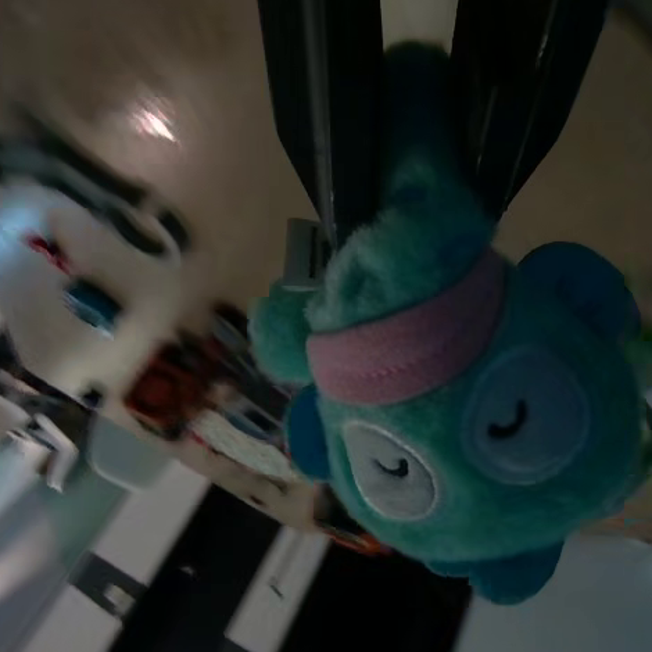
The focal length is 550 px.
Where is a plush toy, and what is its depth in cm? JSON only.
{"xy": [470, 415], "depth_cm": 7.3}
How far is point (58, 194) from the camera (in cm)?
43.8
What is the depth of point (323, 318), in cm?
7.6
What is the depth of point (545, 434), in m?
0.077
